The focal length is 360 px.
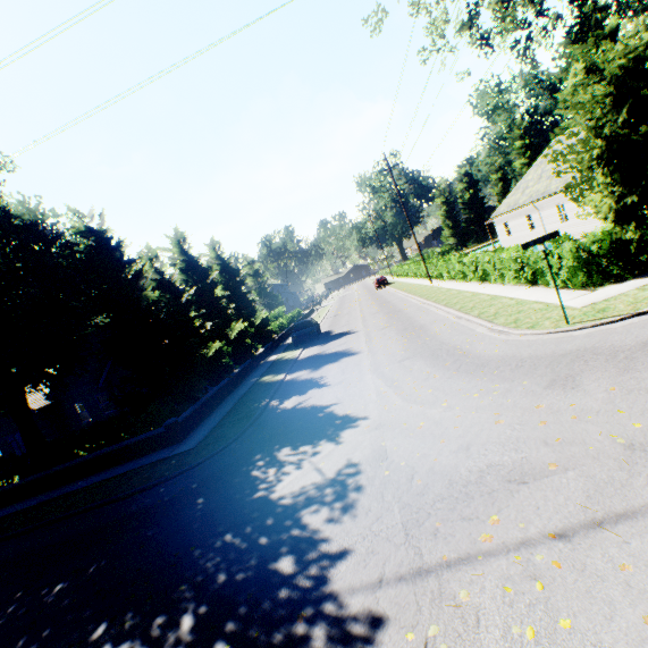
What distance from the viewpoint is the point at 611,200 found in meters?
9.03

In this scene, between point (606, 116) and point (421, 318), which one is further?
point (421, 318)

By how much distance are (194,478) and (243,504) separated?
312 centimetres

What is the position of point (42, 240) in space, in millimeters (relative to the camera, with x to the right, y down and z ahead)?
(-13326, -3936, 16916)

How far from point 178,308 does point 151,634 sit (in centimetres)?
1693

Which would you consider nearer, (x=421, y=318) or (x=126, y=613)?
(x=126, y=613)

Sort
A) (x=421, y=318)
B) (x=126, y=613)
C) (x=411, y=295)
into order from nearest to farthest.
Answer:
(x=126, y=613), (x=421, y=318), (x=411, y=295)

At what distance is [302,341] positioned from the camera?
26.1m

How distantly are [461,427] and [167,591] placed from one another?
580 centimetres

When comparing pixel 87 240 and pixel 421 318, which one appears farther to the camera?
pixel 421 318

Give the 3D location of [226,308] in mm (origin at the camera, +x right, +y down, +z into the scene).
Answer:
(-6718, -1038, 24695)

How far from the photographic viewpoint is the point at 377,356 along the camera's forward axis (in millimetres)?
15080

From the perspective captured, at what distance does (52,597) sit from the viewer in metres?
6.73

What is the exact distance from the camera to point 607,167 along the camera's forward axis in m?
9.08

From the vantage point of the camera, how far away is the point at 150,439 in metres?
14.0

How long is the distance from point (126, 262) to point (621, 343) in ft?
58.9

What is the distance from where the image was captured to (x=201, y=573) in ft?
18.8

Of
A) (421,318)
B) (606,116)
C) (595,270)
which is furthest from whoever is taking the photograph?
(421,318)

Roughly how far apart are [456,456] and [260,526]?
367cm

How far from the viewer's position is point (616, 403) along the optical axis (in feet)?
19.5

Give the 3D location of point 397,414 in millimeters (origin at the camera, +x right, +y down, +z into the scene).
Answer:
(1759, 2203, 8743)

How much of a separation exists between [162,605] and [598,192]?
12374 mm

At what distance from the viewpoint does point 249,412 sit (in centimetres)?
1404
